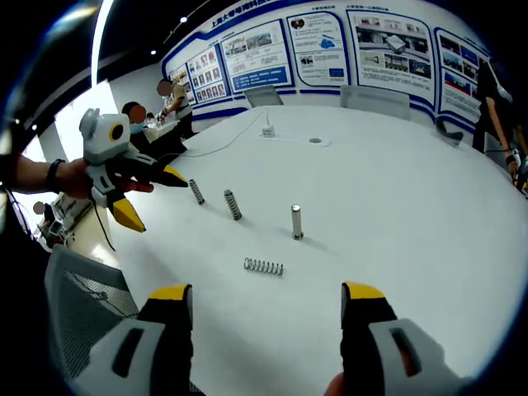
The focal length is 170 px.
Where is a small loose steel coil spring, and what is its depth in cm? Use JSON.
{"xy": [264, 266], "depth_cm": 21.7}
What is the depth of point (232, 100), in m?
2.626
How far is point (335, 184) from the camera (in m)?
0.325
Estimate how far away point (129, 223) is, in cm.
14.5
